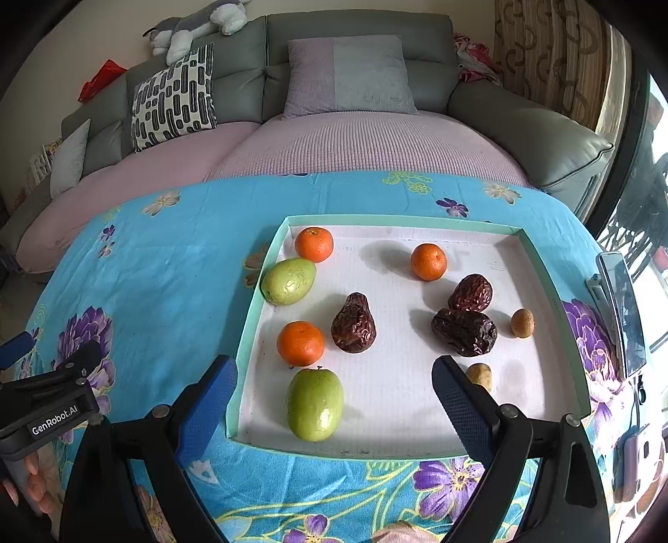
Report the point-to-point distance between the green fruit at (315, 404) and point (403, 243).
approx 0.198 m

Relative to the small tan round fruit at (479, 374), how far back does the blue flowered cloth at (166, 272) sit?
The blue flowered cloth at (166, 272) is farther by 0.117 m.

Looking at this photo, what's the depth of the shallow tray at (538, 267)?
Approximately 0.215 m.

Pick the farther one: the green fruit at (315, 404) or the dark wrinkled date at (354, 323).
I'd go with the dark wrinkled date.

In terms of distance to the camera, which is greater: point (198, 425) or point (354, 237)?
Point (354, 237), I'd say.

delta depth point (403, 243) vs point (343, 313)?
0.083 m farther.

